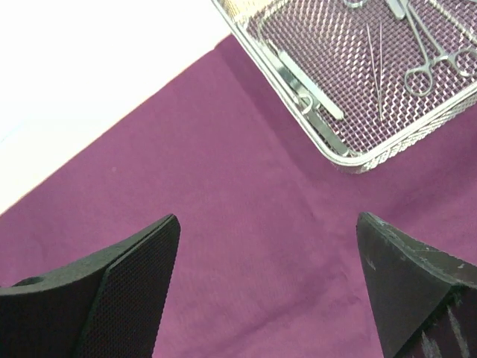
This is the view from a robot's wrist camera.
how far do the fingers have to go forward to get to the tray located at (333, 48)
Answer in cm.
24.0
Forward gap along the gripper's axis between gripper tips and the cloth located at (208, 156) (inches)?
6.6
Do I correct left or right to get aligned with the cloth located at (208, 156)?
left
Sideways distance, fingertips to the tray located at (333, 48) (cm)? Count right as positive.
6.8
